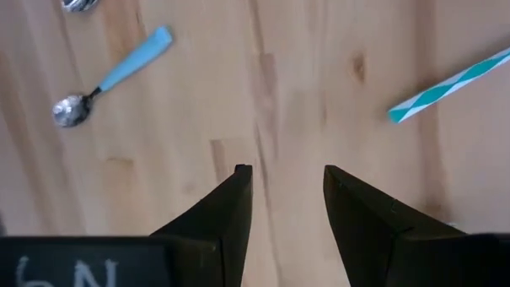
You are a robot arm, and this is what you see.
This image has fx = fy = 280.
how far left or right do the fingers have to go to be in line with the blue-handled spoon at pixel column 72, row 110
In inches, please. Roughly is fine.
Left 8 inches
